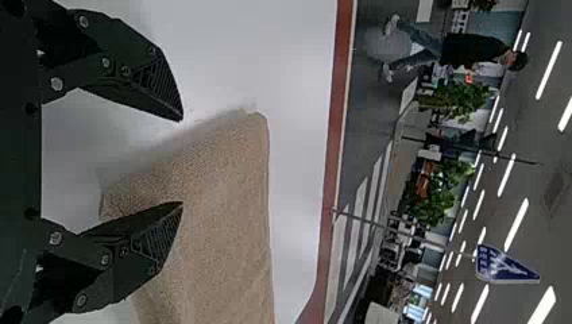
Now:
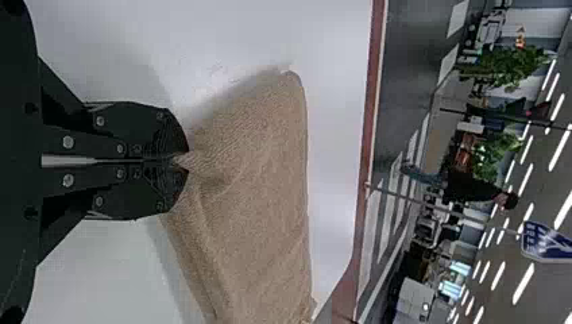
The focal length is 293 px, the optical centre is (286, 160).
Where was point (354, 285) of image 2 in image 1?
[320, 312]
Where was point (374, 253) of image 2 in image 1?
[340, 278]
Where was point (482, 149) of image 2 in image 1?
[440, 175]
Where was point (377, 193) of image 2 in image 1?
[342, 218]
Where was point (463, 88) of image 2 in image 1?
[422, 118]
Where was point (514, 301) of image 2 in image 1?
[472, 323]
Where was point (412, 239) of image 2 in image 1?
[377, 263]
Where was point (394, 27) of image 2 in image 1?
[359, 60]
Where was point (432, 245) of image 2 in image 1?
[396, 268]
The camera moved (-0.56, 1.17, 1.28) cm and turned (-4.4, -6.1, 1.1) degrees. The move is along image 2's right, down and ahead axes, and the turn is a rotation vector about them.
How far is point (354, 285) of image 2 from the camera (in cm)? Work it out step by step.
Match in image 1: (320, 312)
Lens distortion: small
With the camera's turn undone = (320, 312) rotated by (4.4, 6.1, -1.1) degrees = (353, 286)
Shift in x = 353 - 354 = -1 px, too small to triangulate
Depth ~ 451.4 cm
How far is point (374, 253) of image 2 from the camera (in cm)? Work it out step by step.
Match in image 1: (340, 278)
Lens distortion: small
With the camera's turn undone = (340, 278) rotated by (4.4, 6.1, -1.1) degrees = (373, 254)
Shift in x = 373 - 374 = -1 px, too small to triangulate
Depth ~ 501.5 cm
